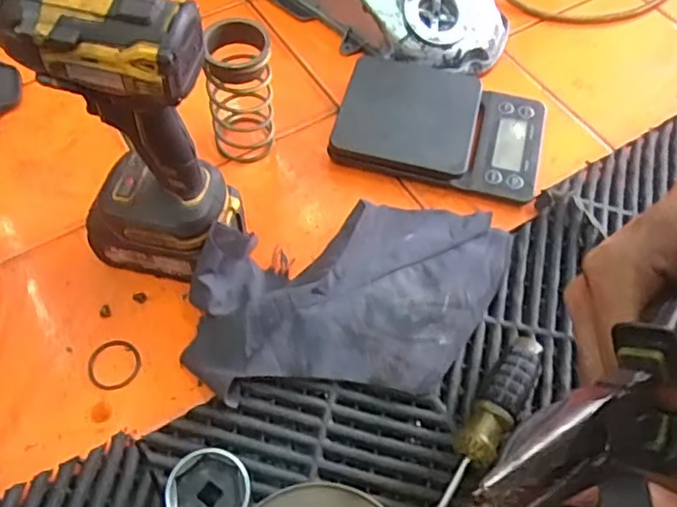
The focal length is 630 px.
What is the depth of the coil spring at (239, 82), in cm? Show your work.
Edges: (235, 18), (242, 163)
Actual size ~ 12.9 cm
Size in the image = sqrt((242 - 235)**2 + (163 - 18)**2) = 145 px
Depth = focal length * actual size / size in the image = 630 * 12.9 / 145 = 56.0 cm
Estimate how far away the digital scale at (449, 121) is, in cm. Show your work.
Edges: (340, 105), (540, 151)
Actual size ~ 20.0 cm
Size in the image = sqrt((540 - 340)**2 + (151 - 105)**2) = 205 px
Depth = focal length * actual size / size in the image = 630 * 20.0 / 205 = 61.5 cm
